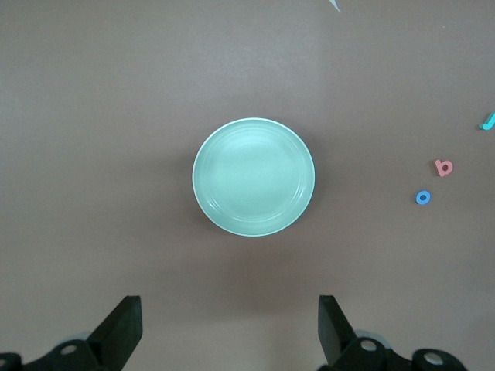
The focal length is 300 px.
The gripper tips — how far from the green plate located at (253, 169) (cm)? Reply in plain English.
35.2 centimeters.
